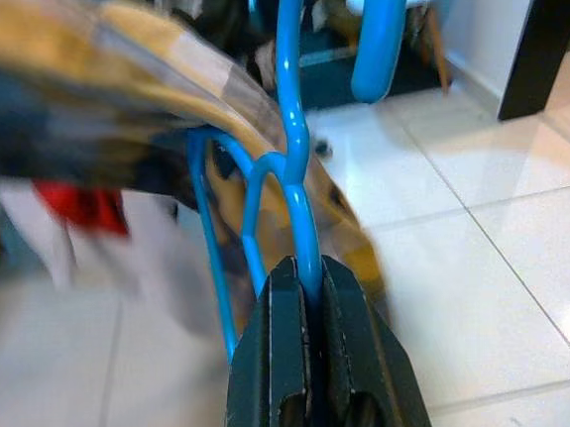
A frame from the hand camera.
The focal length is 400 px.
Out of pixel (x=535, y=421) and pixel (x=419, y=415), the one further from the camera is pixel (x=535, y=421).
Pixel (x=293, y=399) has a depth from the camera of 6.3 cm.
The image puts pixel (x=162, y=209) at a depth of 55.8 cm.
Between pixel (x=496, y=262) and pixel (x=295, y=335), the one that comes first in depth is pixel (x=295, y=335).
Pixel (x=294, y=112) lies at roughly 9.5 cm from the camera.
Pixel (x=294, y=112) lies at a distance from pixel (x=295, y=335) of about 5.1 cm.
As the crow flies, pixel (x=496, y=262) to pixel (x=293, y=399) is 111.3 cm.
